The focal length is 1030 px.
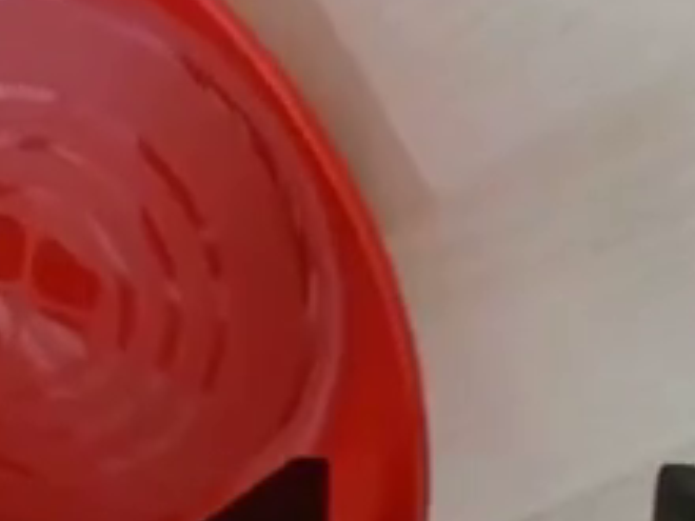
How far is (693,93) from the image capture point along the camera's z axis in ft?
0.42

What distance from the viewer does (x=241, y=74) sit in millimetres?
132

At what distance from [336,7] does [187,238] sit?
0.116ft

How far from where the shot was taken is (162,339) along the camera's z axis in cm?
14.2

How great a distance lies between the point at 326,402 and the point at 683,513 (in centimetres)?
5.6

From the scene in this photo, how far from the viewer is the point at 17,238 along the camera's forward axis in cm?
14.0

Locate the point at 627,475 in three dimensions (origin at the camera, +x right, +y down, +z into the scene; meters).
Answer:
(0.041, 0.032, 0.147)

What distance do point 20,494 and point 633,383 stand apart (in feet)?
0.30

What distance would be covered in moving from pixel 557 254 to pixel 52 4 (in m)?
0.07

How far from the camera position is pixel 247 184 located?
0.13m

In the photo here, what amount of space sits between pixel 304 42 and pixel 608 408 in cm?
6.6

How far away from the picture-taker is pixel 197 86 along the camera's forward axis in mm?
131

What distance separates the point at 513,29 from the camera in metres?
0.13

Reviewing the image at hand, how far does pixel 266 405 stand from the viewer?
0.466 feet

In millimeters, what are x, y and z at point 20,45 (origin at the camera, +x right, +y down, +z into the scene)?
(-40, -26, 130)

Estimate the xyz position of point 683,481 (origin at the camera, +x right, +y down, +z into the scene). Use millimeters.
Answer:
(33, 22, 98)

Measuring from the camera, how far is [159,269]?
13.9 cm

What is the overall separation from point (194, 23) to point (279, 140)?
1.8cm
